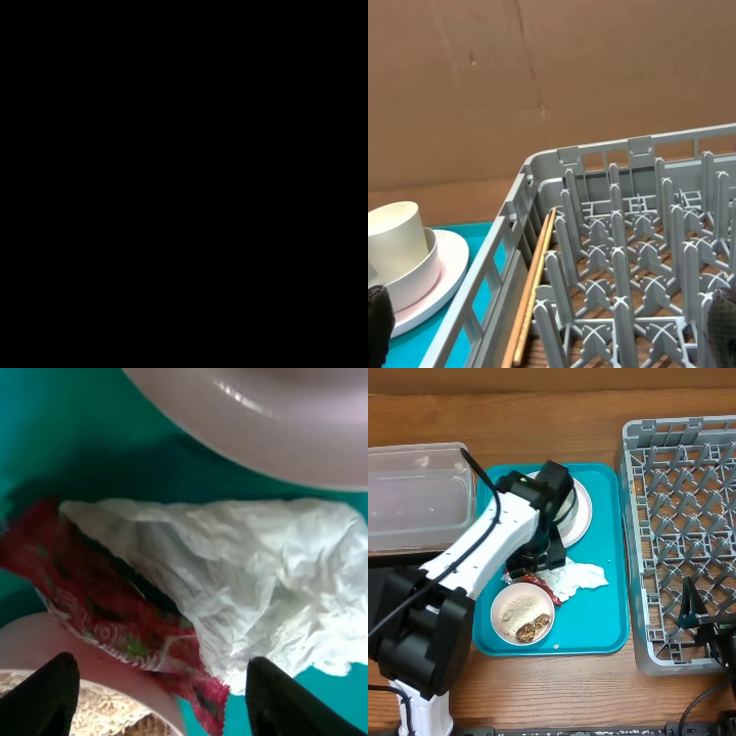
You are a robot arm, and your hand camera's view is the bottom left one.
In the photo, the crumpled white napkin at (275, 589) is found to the right of the gripper.
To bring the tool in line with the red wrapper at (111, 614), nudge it left.
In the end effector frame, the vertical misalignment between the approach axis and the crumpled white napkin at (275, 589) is 0.1 inches up.
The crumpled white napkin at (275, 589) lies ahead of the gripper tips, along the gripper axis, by 1.5 inches.
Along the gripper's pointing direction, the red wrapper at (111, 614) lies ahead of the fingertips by 1.1 inches.
